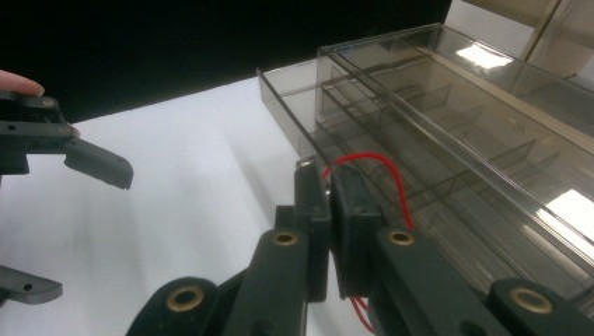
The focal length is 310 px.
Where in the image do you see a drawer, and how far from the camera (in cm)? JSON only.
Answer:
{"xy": [294, 119], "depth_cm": 19.6}

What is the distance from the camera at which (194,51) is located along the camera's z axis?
828 millimetres

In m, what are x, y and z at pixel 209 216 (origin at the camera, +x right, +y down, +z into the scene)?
(-0.076, 0.043, 0.266)

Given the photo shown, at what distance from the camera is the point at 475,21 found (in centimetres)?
201.7

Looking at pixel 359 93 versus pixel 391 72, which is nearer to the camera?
pixel 359 93

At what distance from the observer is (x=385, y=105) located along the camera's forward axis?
208 millimetres

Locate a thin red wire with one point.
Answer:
(385, 161)

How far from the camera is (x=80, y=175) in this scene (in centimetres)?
30.1

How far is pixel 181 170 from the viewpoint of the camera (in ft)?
0.999

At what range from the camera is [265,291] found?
0.054 meters

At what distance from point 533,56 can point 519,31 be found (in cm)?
72.4

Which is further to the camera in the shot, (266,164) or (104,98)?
(104,98)

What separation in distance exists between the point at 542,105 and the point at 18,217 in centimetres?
43.9

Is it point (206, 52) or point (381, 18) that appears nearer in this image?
point (206, 52)

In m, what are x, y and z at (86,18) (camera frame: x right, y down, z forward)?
(-0.471, -0.334, 0.677)

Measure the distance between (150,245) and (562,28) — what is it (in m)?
1.711

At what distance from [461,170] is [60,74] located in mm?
895

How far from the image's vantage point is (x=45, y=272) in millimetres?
234

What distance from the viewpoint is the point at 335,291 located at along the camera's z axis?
22.0cm
